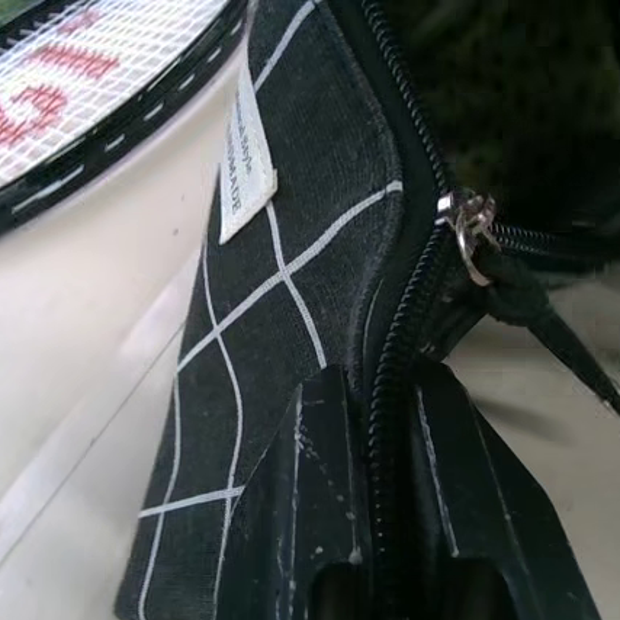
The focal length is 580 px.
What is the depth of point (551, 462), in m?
0.13
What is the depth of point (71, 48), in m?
0.37
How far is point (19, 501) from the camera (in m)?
0.18
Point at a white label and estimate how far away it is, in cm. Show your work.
Location: (247, 173)
Edges: (248, 223), (251, 75)
Size in the image = sqrt((251 - 248)^2 + (223 - 75)^2) = 148 px
Actual size ≈ 3.9 cm
Depth = focal length * actual size / size in the image = 580 * 3.9 / 148 = 15.3 cm
